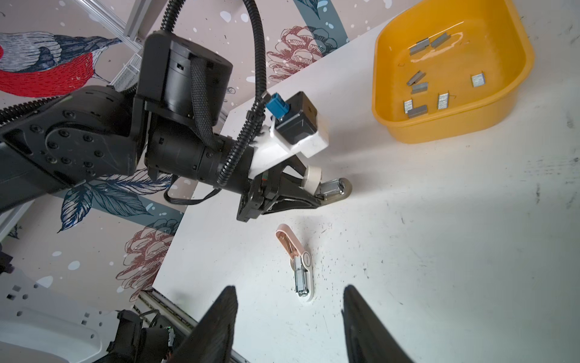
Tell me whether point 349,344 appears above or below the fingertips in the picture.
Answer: Below
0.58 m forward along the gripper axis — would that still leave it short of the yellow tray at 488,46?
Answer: No
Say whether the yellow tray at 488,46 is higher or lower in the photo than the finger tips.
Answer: Higher
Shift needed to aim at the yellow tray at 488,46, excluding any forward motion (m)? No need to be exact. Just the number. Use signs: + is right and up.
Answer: 0.30, 0.12
